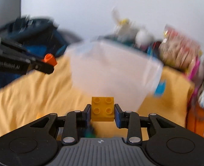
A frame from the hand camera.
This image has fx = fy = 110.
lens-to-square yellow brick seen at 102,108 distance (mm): 138
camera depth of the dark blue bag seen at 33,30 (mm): 494
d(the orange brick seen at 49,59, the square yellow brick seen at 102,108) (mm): 104
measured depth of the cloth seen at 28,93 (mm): 329
